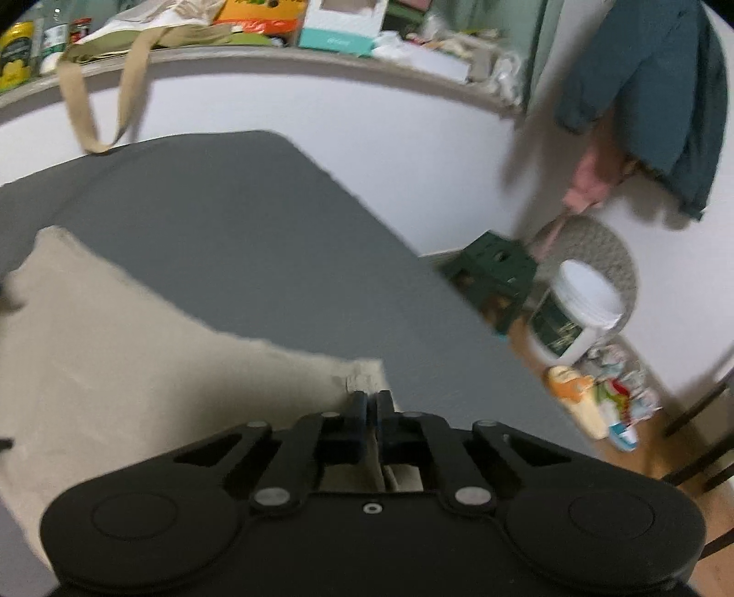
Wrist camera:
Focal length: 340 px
Can you measure the dark green crate seen at (495, 275) to the white bucket seen at (582, 306)? -> approx 0.270 metres
The beige garment seen at (114, 340) or the spot at pixel (561, 78): which one is farther away from the camera? -> I'd go with the spot at pixel (561, 78).
How far apart are the beige garment seen at (114, 340) and the wall ledge seen at (275, 52) in real space, point to point? -> About 0.503 metres.
I want to know how far the spot at pixel (457, 148) is from the spot at pixel (538, 109). -> It's about 0.361 metres.
Is the distance from the camera to the wall ledge seen at (275, 52) greater than the distance to the dark green crate seen at (495, 275)? -> no
State how much farther from the camera the spot at pixel (534, 289) is than the white bucket seen at (582, 306). -> Roughly 0.182 metres.
Give me the range from the camera to the spot at pixel (457, 148). -> Close to 0.804 metres.
Estimate the true distance between the spot at pixel (561, 78) and the spot at pixel (454, 318). -> Around 1.066 metres.
